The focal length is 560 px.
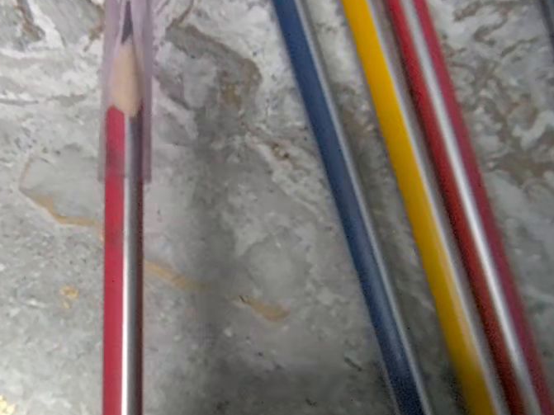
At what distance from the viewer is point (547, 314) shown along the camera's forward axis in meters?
0.129

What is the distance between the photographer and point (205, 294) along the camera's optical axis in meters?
0.125

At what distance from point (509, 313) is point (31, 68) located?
116mm

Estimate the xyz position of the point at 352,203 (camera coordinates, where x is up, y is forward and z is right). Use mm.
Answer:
(1, 123, 14)

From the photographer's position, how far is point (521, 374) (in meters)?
0.121

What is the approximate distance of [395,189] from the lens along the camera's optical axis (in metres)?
0.131

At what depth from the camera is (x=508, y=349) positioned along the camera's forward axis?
0.400ft

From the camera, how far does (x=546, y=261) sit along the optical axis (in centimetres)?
13.0

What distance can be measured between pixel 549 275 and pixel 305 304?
48 millimetres

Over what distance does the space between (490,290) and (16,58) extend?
11.7cm

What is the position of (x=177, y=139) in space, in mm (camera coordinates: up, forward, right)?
(15, 129, -24)

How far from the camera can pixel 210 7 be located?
0.436 feet

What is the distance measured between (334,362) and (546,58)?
0.075m

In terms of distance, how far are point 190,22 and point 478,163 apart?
0.070 metres

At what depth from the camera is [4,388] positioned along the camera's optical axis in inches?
4.69

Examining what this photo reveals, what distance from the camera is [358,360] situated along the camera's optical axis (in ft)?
0.412

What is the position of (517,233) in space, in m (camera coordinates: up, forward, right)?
(-0.005, 0.131, 0.046)

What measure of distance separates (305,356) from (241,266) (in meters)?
0.022
